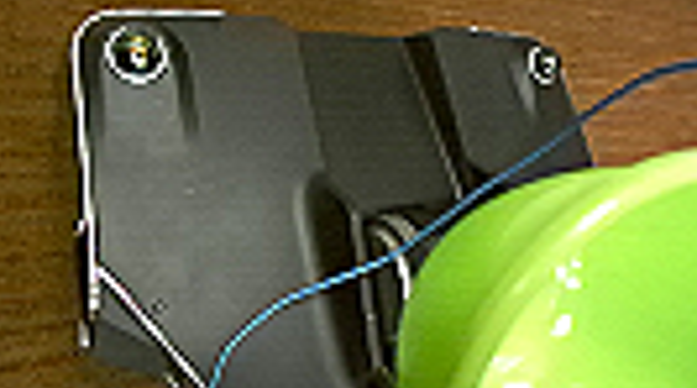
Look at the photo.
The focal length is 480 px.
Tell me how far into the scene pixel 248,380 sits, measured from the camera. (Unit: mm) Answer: 402 mm
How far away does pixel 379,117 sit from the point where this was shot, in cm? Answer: 58.6 cm
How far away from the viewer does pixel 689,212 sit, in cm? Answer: 13.6 cm
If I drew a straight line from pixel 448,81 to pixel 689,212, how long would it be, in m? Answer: 0.494 m
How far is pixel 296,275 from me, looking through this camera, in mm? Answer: 441 mm
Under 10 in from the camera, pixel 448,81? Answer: No
